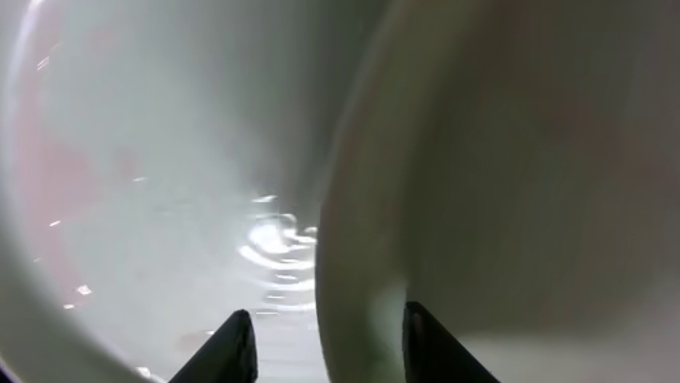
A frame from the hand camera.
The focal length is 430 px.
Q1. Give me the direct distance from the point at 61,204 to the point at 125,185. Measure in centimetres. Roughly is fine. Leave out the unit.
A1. 2

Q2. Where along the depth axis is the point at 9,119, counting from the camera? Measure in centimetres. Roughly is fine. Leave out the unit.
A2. 11

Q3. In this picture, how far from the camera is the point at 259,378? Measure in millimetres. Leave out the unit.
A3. 137

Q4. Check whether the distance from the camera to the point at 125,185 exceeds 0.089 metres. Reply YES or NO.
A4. YES.

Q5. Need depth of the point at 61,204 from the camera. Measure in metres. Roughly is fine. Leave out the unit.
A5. 0.12

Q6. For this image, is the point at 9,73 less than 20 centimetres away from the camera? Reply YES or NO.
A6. YES.

